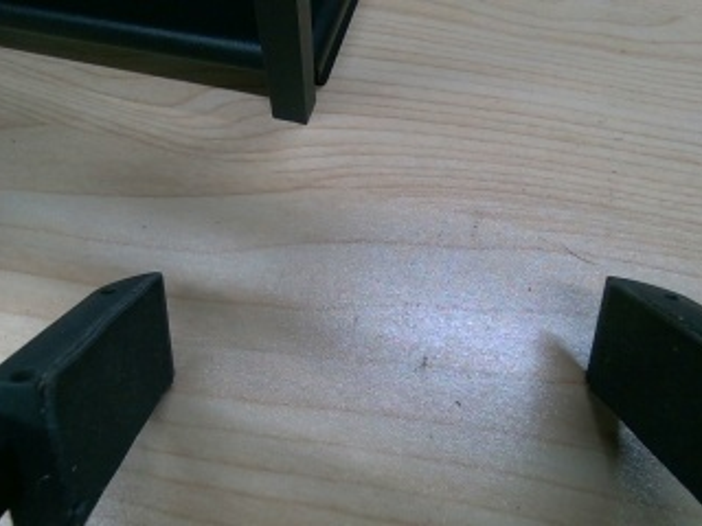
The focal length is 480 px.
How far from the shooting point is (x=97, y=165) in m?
0.148

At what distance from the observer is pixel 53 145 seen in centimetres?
15.2

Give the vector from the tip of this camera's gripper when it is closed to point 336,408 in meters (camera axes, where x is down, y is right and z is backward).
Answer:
(0.031, -0.009, -0.010)

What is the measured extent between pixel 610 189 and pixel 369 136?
2.92 inches

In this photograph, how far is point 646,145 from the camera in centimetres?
15.0

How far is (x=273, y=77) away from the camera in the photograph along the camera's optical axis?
0.460ft

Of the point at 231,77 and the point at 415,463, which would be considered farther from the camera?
the point at 231,77

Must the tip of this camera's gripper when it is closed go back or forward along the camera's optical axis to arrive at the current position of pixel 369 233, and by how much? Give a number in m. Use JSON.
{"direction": "forward", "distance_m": 0.027}

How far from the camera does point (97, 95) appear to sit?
16.0 cm

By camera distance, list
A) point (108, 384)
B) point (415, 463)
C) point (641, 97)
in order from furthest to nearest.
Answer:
1. point (641, 97)
2. point (415, 463)
3. point (108, 384)

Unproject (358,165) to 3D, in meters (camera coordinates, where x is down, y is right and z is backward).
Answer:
(-0.030, 0.002, -0.148)

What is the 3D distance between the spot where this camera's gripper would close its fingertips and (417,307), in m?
0.024

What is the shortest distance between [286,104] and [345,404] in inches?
3.62

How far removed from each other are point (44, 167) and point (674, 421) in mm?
175

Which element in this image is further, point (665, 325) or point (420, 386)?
point (420, 386)

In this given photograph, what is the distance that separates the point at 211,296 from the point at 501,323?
8.0 centimetres

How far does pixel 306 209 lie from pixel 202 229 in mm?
31

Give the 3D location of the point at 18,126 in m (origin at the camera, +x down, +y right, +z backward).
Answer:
(-0.046, -0.112, -0.156)

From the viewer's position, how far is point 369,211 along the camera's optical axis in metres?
0.142

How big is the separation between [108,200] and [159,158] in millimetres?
20

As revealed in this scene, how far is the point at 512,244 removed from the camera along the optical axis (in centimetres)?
13.8

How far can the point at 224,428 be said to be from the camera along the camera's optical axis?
0.395ft

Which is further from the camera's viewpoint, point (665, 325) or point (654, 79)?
point (654, 79)

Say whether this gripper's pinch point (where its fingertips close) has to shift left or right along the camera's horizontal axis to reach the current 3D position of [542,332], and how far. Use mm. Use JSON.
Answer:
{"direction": "right", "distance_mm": 46}

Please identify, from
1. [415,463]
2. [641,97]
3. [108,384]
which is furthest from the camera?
[641,97]

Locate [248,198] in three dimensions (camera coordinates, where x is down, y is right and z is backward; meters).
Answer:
(-0.020, -0.031, -0.144)

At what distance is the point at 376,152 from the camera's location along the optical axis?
0.492 ft
